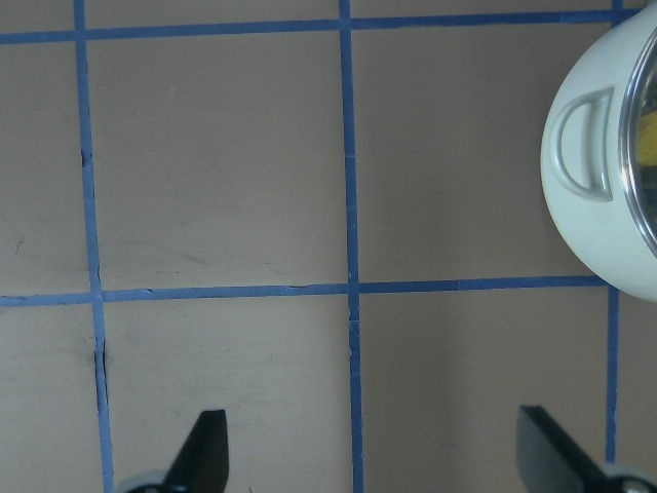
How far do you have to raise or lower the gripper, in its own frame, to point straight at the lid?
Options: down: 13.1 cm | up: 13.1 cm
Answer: up: 13.1 cm
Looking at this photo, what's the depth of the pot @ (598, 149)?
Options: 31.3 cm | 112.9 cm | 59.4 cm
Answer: 31.3 cm
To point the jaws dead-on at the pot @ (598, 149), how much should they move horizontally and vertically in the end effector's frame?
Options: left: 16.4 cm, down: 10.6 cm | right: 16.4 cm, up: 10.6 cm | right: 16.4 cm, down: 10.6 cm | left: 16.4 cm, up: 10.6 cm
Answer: right: 16.4 cm, up: 10.6 cm
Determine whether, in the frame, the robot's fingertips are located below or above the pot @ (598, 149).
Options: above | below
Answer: below
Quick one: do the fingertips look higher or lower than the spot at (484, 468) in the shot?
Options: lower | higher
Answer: higher
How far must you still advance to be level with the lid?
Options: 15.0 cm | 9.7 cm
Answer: 15.0 cm
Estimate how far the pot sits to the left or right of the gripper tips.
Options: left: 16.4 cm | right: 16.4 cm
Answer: right: 16.4 cm
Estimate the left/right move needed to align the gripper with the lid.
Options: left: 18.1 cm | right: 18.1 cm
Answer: right: 18.1 cm
